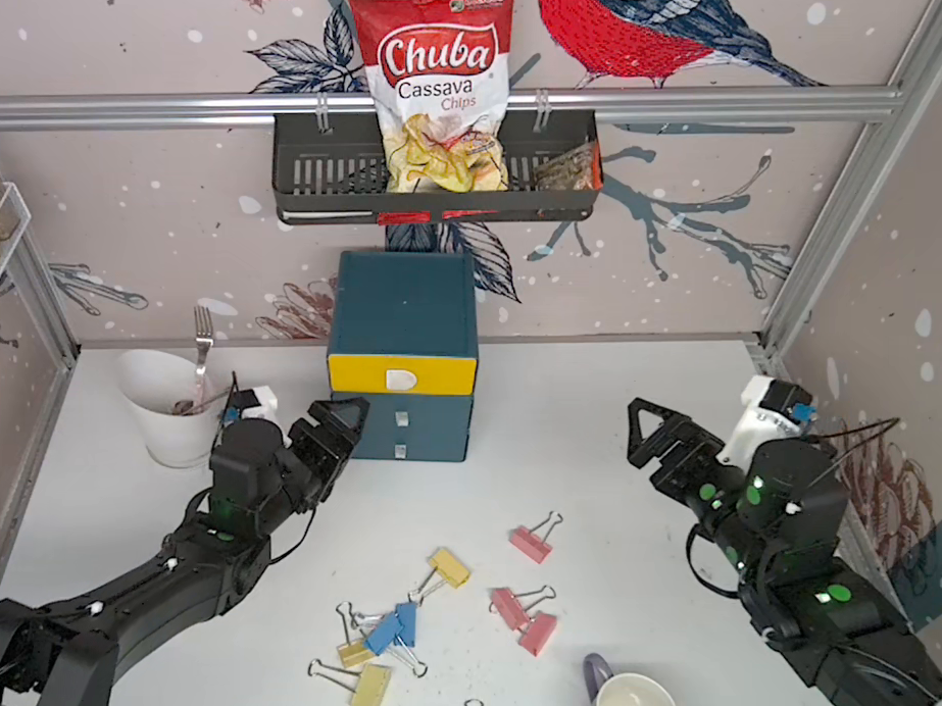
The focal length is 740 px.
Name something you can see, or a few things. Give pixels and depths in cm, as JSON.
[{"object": "yellow top drawer", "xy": [344, 373], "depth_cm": 93.2}, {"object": "blue binder clip", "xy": [389, 625], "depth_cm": 90.5}, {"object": "yellow binder clip", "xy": [370, 687], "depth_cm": 85.9}, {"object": "metal fork", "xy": [204, 316], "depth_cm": 103.4}, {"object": "yellow binder clip small", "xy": [353, 649], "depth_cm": 90.1}]
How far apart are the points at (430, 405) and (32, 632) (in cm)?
59.2
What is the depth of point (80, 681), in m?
0.45
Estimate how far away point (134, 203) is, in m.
1.09
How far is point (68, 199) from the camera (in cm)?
108.2
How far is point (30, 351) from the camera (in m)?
1.18
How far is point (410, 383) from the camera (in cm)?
93.2
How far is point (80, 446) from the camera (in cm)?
110.0
